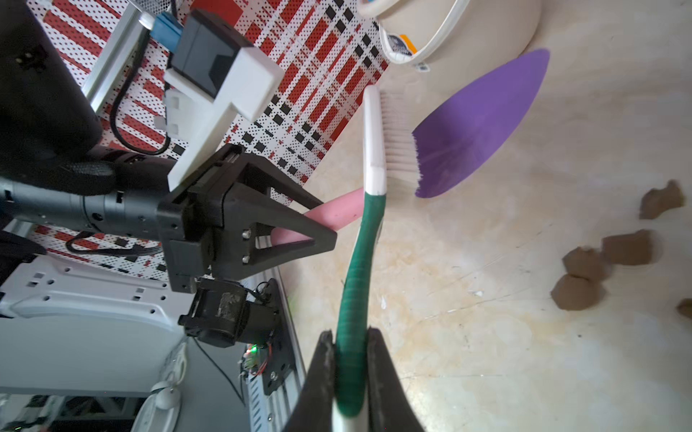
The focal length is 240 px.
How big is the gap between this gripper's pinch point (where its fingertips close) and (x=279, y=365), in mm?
357

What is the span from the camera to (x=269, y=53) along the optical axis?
536mm

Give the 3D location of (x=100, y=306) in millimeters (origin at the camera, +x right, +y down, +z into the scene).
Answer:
(-321, 114, 312)

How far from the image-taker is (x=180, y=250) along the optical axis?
144 mm

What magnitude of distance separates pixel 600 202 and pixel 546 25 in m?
0.266

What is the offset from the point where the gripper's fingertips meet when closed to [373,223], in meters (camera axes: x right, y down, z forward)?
(0.011, -0.046, 0.015)

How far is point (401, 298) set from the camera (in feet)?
0.995

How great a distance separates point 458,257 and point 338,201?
0.556ft

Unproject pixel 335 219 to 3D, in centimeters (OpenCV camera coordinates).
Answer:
(-1.0, 0.5, 18.5)

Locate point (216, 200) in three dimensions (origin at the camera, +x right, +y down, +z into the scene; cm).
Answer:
(-7.9, -0.7, 14.5)

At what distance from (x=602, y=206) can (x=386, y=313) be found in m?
0.233

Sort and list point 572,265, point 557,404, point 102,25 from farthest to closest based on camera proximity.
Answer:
1. point 102,25
2. point 572,265
3. point 557,404

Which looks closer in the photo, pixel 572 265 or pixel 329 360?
pixel 329 360

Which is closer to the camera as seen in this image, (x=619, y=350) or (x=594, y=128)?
(x=619, y=350)

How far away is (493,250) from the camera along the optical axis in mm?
252

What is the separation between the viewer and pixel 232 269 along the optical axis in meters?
0.173

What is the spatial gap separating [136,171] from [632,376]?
350 mm

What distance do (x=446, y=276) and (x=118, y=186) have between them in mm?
298

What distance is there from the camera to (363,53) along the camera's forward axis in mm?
622

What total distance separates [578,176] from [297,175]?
22.88 inches

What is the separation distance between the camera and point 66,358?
64.6 cm

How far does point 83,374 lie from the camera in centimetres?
68.5

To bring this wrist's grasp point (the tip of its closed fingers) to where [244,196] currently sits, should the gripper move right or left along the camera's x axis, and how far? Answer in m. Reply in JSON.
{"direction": "left", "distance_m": 0.067}

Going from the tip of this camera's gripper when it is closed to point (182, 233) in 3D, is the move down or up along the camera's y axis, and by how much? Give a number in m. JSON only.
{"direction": "up", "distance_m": 0.040}

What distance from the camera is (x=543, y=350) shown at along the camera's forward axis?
0.638 feet

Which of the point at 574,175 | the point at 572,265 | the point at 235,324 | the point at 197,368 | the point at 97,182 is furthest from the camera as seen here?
the point at 197,368

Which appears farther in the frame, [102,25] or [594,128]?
[102,25]
